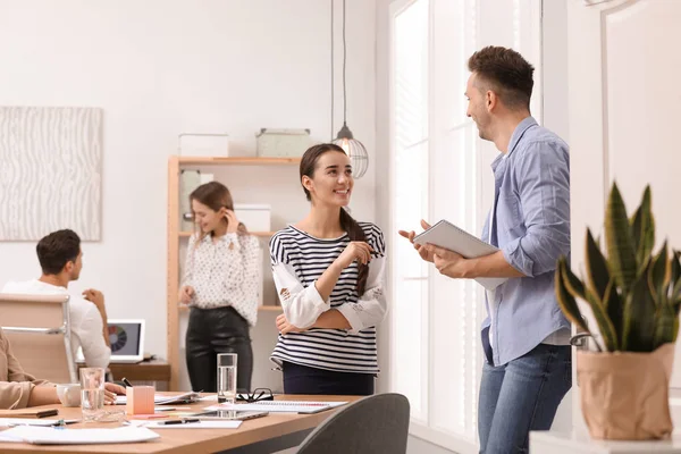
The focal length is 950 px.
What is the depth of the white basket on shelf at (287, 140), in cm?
571.9
